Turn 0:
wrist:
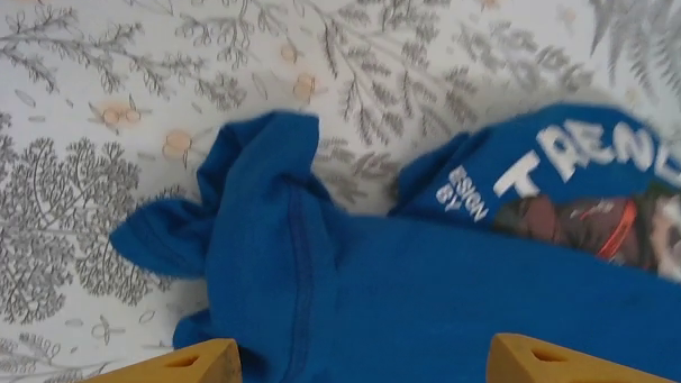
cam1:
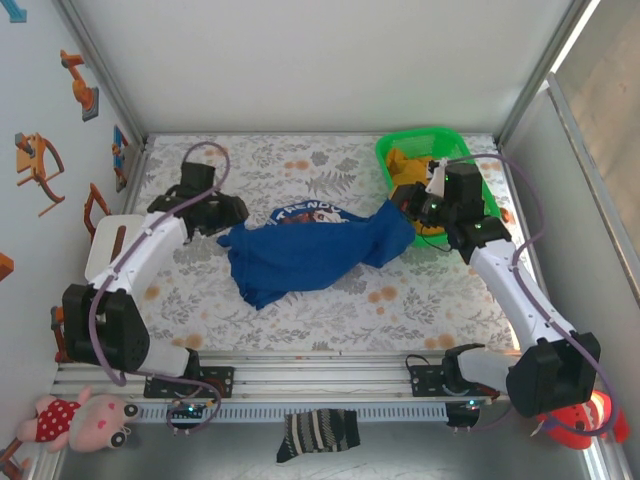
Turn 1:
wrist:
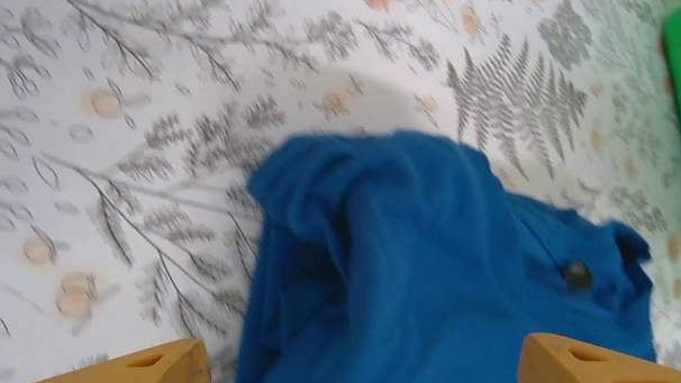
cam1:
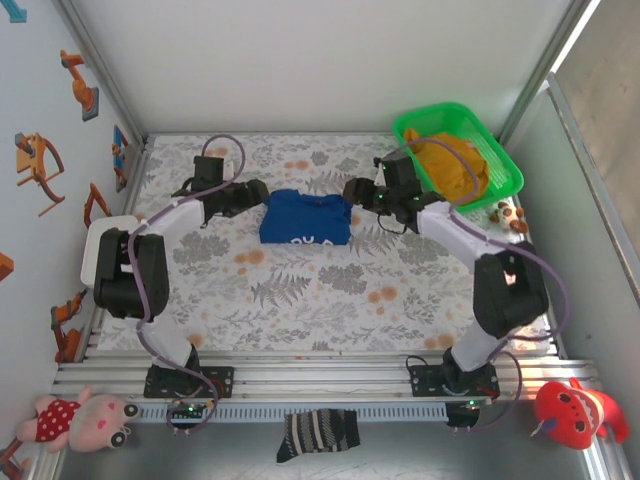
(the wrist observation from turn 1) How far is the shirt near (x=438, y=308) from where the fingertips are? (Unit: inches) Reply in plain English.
Roughly 3.1 inches.
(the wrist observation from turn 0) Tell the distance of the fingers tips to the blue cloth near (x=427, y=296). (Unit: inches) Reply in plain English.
About 4.4 inches straight-line.
